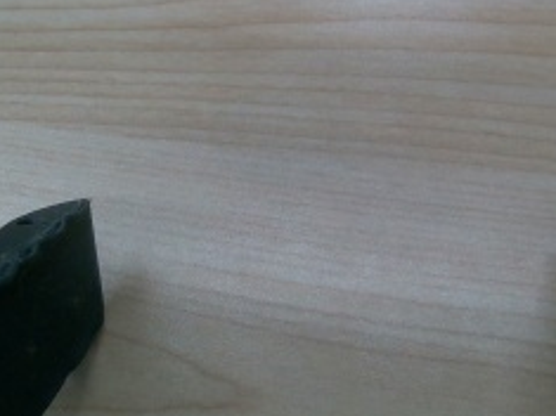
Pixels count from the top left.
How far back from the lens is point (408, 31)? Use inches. 4.8 inches
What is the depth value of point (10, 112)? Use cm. 11.9 centimetres
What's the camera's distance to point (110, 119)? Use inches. 4.6 inches
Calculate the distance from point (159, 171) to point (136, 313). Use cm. 3.0 centimetres
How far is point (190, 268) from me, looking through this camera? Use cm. 10.2 centimetres
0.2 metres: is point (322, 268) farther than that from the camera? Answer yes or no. No
